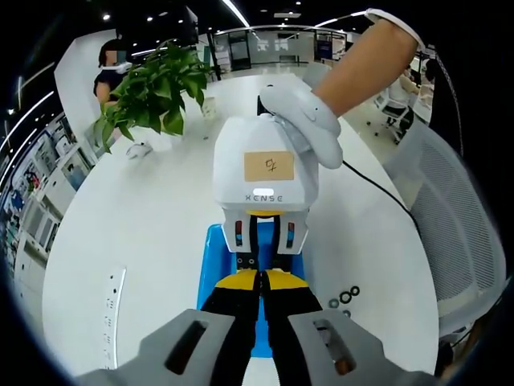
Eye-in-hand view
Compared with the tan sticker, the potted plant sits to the left in the photo.
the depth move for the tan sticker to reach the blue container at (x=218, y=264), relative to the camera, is farther
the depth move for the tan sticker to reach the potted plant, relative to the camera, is farther
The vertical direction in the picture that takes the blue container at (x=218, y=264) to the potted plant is up.
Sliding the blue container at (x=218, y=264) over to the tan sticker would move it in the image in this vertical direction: up.
